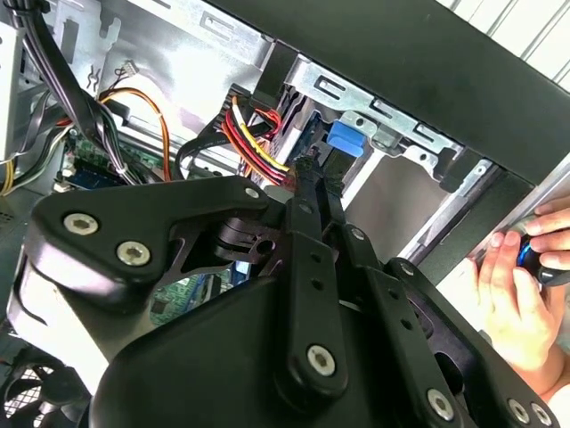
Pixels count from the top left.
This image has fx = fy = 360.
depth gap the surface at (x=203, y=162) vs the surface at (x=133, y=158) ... 7.2 cm
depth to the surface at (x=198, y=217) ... 9.1 cm
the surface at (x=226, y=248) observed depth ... 10.9 cm
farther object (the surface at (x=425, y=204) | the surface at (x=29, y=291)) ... the surface at (x=425, y=204)
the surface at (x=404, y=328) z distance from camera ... 8.1 cm
